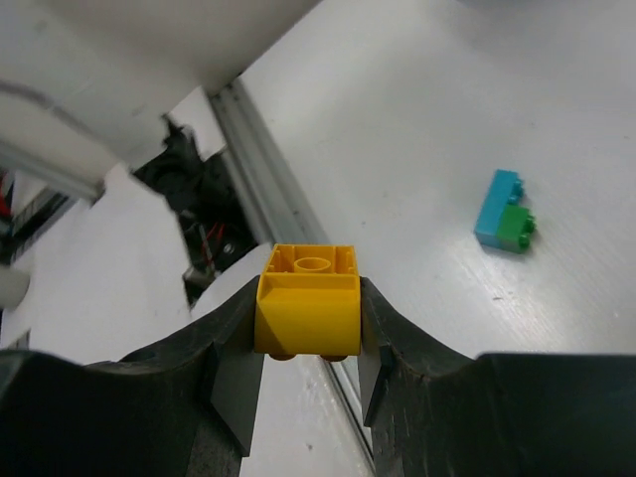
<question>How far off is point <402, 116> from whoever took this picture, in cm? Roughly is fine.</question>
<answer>Roughly 47 centimeters.</answer>
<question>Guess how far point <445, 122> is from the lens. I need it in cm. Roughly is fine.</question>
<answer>Approximately 43 centimeters.</answer>
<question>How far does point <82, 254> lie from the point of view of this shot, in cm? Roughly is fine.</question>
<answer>71 centimeters or so.</answer>
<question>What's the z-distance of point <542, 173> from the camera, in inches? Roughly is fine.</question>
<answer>About 14 inches from the camera.</answer>
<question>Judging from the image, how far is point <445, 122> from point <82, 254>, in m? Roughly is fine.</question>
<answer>I get 0.66 meters.</answer>
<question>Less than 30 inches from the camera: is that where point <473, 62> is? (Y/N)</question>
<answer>Y.</answer>
